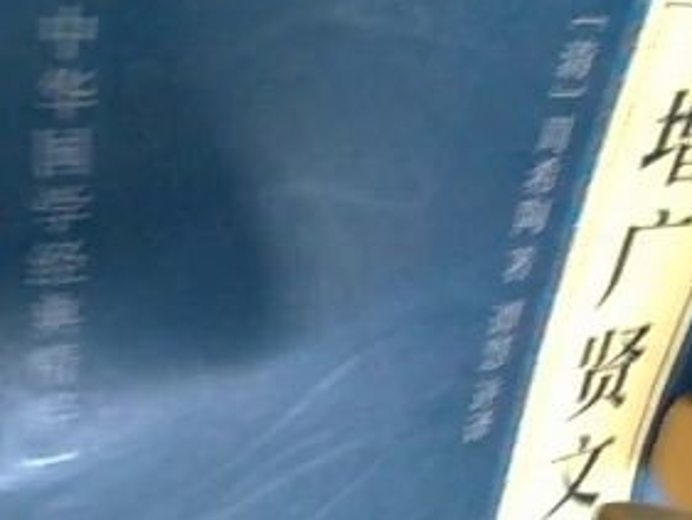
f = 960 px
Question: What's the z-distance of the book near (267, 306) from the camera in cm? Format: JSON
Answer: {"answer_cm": 10}

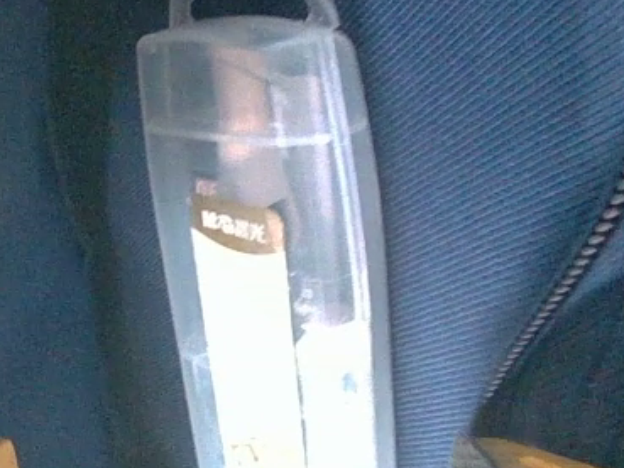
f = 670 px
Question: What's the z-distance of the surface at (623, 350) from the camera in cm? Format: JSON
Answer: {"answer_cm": 10}

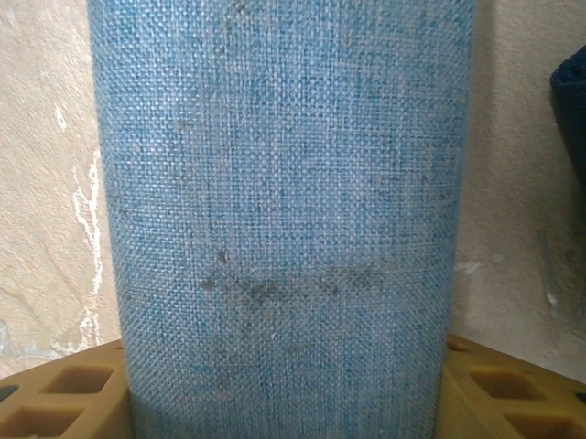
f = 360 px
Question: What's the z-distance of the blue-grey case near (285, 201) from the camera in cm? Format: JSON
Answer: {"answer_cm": 5}

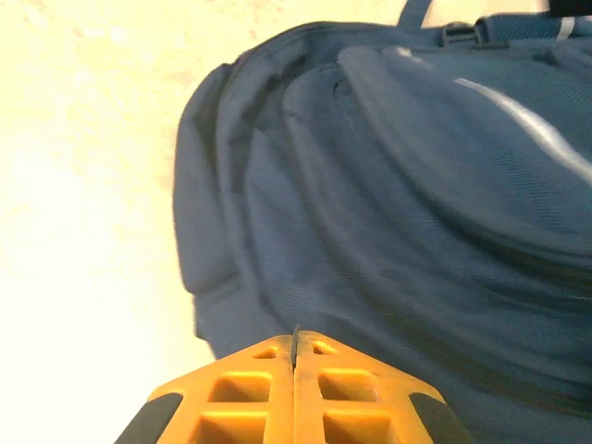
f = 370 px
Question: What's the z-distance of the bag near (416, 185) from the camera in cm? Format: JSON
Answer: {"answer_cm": 15}

